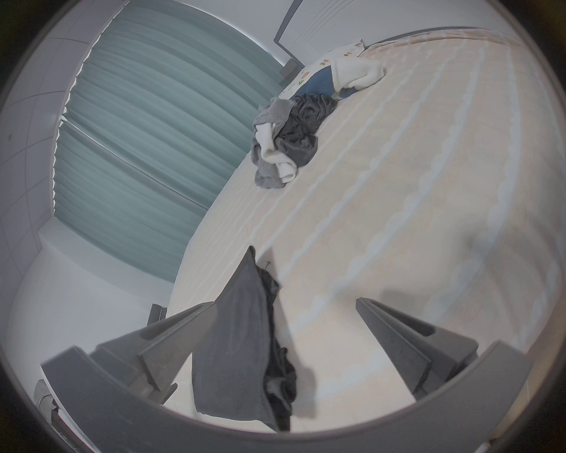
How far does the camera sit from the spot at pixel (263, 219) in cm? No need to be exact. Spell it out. thirty-five centimetres
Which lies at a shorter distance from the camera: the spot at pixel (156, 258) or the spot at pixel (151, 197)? the spot at pixel (151, 197)
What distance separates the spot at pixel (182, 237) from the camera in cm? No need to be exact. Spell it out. one hundred eighty-one centimetres
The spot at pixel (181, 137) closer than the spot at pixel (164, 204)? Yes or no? yes
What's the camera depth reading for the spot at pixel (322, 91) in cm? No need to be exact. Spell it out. thirty-three centimetres
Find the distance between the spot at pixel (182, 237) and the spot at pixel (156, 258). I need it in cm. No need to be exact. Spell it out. sixty-four centimetres
